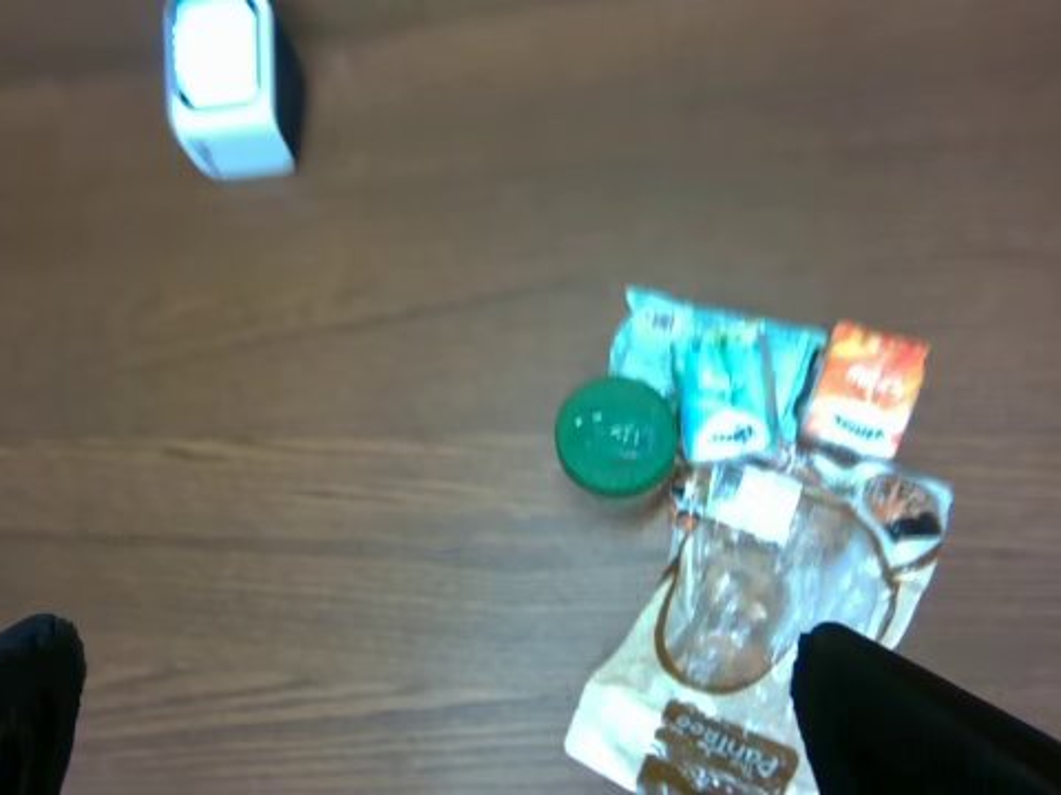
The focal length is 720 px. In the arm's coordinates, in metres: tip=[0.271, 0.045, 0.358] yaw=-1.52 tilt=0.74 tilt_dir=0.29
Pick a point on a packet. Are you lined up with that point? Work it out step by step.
Packet: at (810, 533)
Spot straight below the gripper: (585, 616)
Offset right in the picture ≈ 0.129 m
Offset up in the picture ≈ 0.045 m
Picture right, in the arm's axes = (cos(yaw), sin(yaw)) = (cos(-1.52), sin(-1.52)) = (0.051, -0.999)
Picture up, in the arm's axes = (-sin(yaw), cos(yaw)) = (0.999, 0.051)
Move = offset right · picture right + offset up · picture up = 0.129 · (0.051, -0.999) + 0.045 · (0.999, 0.051) = (0.052, -0.127) m
Goal = tip + move = (0.271, 0.045) + (0.052, -0.127) = (0.323, -0.082) m
Distance to move = √(0.052² + (-0.127)²) = 0.137 m
Lined up (within 0.02 m)? 0.137 ≥ 0.02, so no
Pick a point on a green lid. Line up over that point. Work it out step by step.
Green lid: at (615, 433)
Spot straight below the gripper: (585, 616)
Offset right in the picture ≈ 0.025 m
Offset up in the picture ≈ 0.096 m
Picture right, in the arm's axes = (cos(yaw), sin(yaw)) = (cos(-1.52), sin(-1.52)) = (0.051, -0.999)
Picture up, in the arm's axes = (-sin(yaw), cos(yaw)) = (0.999, 0.051)
Move = offset right · picture right + offset up · picture up = 0.025 · (0.051, -0.999) + 0.096 · (0.999, 0.051) = (0.097, -0.020) m
Goal = tip + move = (0.271, 0.045) + (0.097, -0.020) = (0.368, 0.025) m
Distance to move = √(0.097² + (-0.020)²) = 0.099 m
Lined up before the move (within 0.02 m)? 0.099 ≥ 0.02, so no
